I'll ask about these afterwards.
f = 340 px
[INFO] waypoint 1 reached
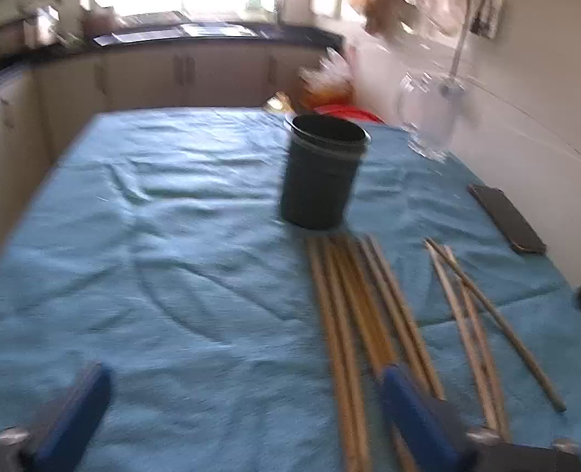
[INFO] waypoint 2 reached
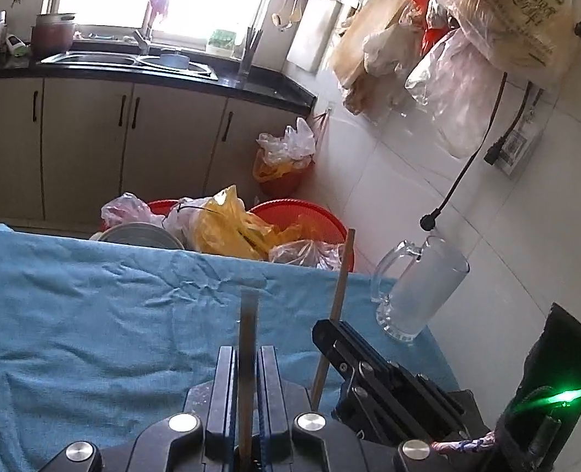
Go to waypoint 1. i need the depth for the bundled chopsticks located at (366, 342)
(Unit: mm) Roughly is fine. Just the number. 242
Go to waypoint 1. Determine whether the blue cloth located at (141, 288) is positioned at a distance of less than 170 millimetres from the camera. no
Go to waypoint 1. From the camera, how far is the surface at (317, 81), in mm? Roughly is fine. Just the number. 1288
